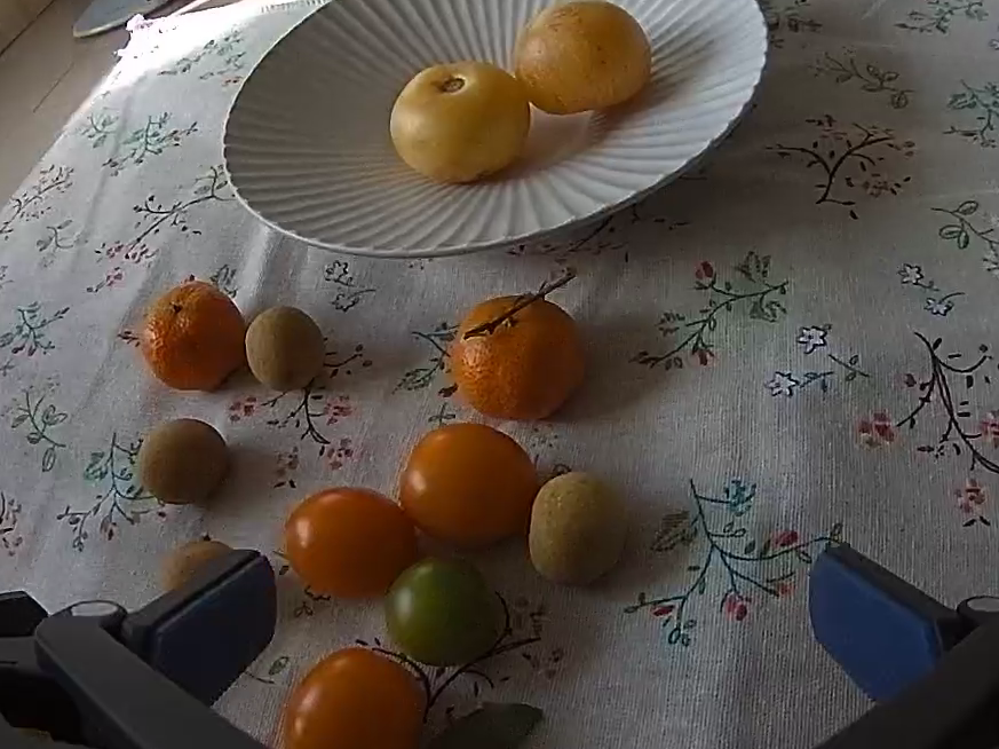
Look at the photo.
Suppose a light puff of air blows the large yellow-orange fruit seen at (584, 54) slightly toward the camera's right. Do the large yellow-orange fruit seen at (584, 54) and the orange fruit seen at (190, 328) end up closer together or further apart?
Answer: further apart
If a finger tracing straight across the picture must touch the orange fruit seen at (190, 328) before the large yellow-orange fruit seen at (584, 54), does it start from the right or left?
Answer: left
